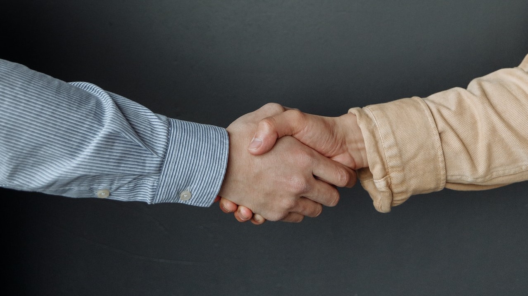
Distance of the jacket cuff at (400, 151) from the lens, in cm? 70.5 cm
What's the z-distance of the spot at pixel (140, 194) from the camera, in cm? 69.5 cm
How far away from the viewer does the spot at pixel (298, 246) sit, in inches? 36.3 in
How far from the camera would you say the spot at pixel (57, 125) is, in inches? 24.5 in
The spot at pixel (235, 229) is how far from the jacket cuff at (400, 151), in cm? 32.1 cm
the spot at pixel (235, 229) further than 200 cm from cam No
